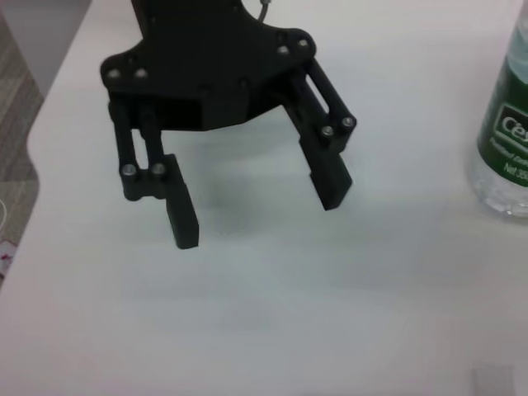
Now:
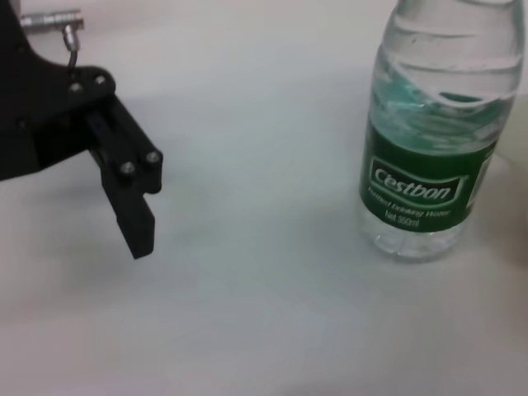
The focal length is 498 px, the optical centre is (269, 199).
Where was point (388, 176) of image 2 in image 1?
[518, 124]
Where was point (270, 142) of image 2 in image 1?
[380, 95]
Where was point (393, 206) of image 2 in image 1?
[516, 158]
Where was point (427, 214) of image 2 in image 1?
out of view
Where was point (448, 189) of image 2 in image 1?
out of view
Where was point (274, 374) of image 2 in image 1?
[370, 305]
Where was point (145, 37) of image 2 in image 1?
out of view
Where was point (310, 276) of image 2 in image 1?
[413, 223]
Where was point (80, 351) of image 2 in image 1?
[189, 257]
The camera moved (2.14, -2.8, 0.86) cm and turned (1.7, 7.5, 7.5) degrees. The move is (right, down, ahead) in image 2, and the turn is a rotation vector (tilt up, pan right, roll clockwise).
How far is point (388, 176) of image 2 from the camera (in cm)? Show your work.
In image 1: (518, 124)
Lens distortion: small
Without the rotation = (518, 124) rotated by (-1.7, -7.5, -7.5) degrees = (430, 117)
Parallax in y = 117 − 176 = -59 px
Pixels from centre = 117 − 199 = -82 px
Depth = (focal length × move down − pixels from centre × move ahead) ÷ parallax = (498 × (-2.8) − (-82) × 0.86) ÷ (-59) = (-1394.4 − (-70.52)) ÷ (-59) = -1323.88 ÷ (-59) = 22.4 cm
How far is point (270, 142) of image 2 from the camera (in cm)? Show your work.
In image 1: (380, 95)
Lens distortion: small
Without the rotation = (380, 95) rotated by (-1.7, -7.5, -7.5) degrees = (300, 103)
Parallax in y = 103 − 142 = -39 px
Pixels from centre = 103 − 199 = -96 px
Depth = (focal length × move down − pixels from centre × move ahead) ÷ parallax = (498 × (-2.8) − (-96) × 0.86) ÷ (-39) = (-1394.4 − (-82.56)) ÷ (-39) = -1311.84 ÷ (-39) = 33.6 cm
